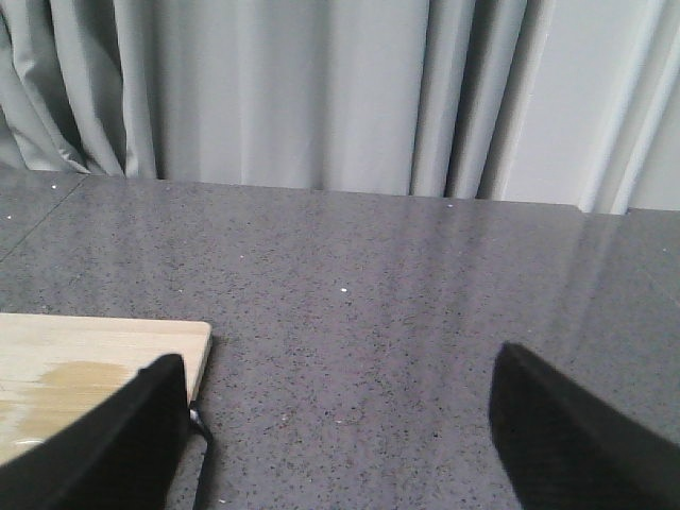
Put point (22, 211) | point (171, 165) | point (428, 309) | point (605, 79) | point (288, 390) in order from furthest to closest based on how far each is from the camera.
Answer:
point (171, 165)
point (605, 79)
point (22, 211)
point (428, 309)
point (288, 390)

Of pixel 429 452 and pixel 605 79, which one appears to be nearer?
pixel 429 452

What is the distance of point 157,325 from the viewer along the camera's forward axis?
1.344ft

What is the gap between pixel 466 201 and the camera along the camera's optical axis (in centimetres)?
72.8

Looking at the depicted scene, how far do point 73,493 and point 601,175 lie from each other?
764mm

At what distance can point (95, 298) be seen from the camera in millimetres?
464

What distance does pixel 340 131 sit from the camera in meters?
0.690

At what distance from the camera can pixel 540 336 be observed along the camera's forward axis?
472 millimetres

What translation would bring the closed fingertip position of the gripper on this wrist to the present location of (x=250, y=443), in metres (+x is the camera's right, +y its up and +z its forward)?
(-0.062, -0.099, 0.225)

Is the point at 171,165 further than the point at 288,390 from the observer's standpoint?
Yes

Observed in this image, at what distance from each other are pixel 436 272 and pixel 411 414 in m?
0.207

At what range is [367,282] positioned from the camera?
52.6 cm

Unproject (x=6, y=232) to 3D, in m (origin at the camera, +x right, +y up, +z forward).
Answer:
(-0.352, 0.012, 0.548)

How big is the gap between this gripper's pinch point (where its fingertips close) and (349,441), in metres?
0.255

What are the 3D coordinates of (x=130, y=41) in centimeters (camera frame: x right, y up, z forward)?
(-24.8, 23.4, 60.8)

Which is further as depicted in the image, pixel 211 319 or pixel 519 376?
pixel 211 319

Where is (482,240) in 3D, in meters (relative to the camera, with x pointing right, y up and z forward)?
(0.167, 0.004, 0.628)

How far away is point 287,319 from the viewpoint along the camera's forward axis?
0.460 metres

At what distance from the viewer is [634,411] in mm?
398

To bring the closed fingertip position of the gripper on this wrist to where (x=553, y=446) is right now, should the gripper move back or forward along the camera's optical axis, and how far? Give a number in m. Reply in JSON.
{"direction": "back", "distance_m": 0.029}

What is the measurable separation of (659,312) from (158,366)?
0.546m

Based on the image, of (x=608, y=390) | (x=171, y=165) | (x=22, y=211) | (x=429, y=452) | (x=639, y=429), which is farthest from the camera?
(x=171, y=165)

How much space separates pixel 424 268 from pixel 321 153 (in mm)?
241

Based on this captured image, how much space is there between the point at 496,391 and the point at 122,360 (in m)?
0.328

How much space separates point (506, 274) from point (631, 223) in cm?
26.5

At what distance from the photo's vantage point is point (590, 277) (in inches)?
22.53

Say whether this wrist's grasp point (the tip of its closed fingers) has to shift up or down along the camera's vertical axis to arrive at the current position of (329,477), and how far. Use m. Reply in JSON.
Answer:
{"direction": "down", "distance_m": 0.114}
